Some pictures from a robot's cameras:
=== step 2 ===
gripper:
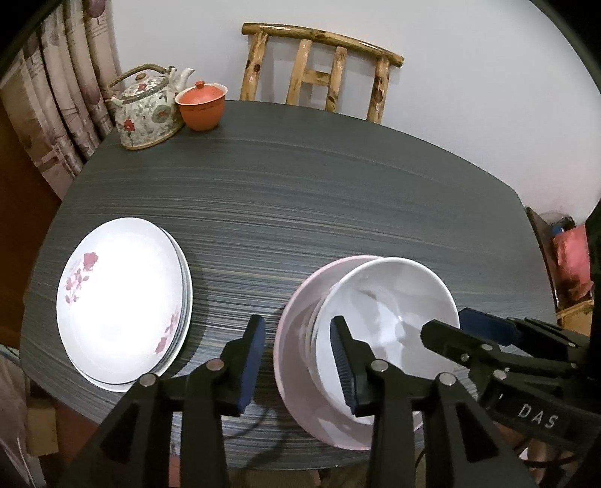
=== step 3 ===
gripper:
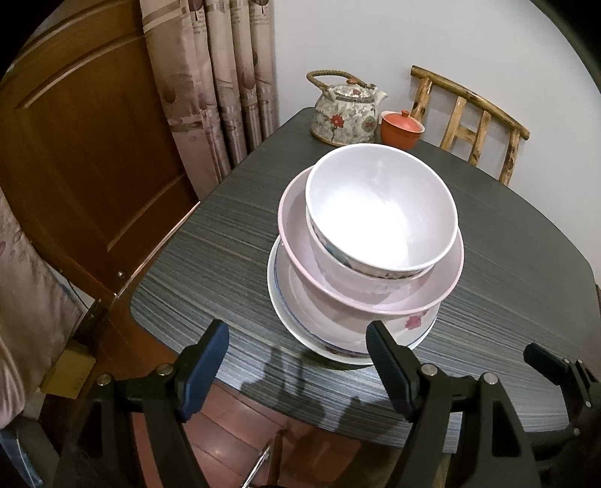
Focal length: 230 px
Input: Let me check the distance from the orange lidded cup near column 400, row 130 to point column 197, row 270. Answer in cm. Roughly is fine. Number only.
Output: 39
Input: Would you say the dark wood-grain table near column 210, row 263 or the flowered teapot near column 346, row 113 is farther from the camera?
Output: flowered teapot
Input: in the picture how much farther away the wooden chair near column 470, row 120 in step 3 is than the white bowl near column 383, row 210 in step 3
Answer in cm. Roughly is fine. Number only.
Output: 25
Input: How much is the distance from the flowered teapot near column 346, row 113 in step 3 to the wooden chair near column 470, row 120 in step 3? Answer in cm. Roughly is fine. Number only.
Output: 47
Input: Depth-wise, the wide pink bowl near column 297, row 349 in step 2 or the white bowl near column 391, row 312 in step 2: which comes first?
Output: wide pink bowl
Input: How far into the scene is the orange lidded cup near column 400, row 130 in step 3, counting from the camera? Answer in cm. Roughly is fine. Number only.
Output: 33
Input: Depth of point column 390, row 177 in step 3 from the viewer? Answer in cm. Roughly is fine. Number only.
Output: 18
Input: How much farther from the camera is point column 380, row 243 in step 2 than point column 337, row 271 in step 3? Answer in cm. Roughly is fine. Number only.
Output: 13
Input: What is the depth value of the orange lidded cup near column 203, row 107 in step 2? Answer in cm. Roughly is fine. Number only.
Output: 27
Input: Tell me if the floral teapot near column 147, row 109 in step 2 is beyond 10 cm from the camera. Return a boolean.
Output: True
